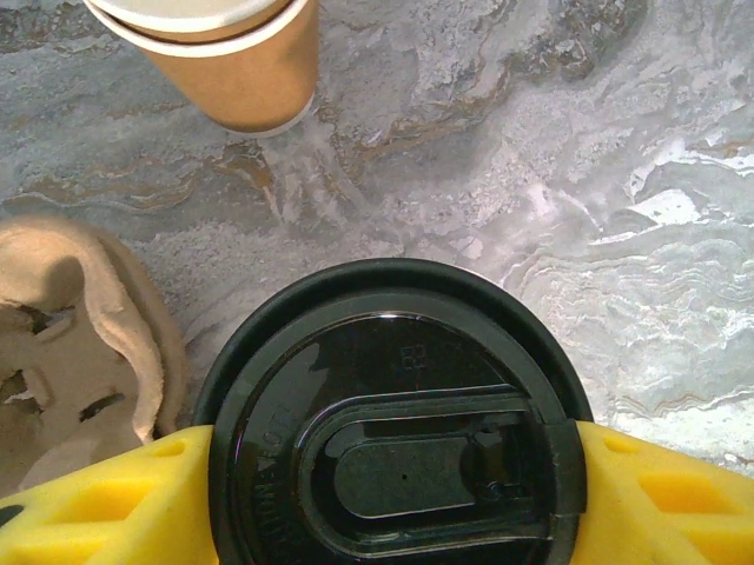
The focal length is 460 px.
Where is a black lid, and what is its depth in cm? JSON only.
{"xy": [394, 406], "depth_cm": 8.6}
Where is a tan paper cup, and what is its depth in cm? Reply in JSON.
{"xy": [250, 79], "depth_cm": 17.6}
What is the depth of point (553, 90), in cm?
25.2
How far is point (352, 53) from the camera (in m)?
0.251
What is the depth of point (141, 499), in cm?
6.8
